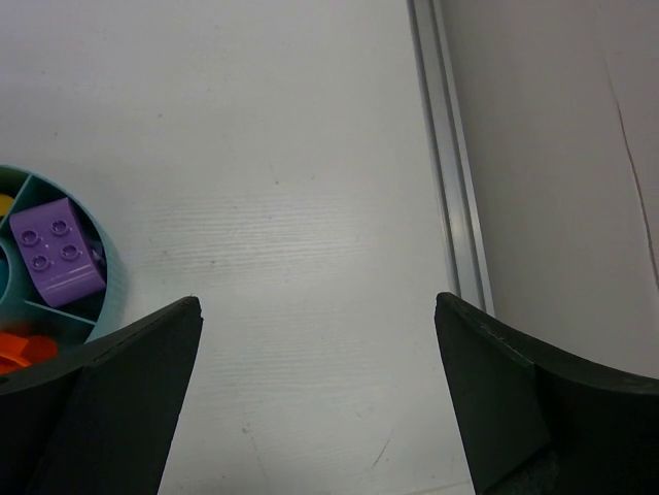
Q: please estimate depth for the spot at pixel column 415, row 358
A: Roughly 16.0 inches from the viewpoint.
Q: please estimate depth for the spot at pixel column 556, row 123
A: Roughly 15.7 inches from the viewpoint.
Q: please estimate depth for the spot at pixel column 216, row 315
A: Roughly 14.1 inches from the viewpoint.
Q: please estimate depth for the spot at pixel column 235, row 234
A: Roughly 14.8 inches from the viewpoint.
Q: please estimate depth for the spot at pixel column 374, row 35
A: Roughly 18.5 inches from the viewpoint.
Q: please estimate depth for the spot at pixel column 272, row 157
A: Roughly 15.8 inches from the viewpoint.
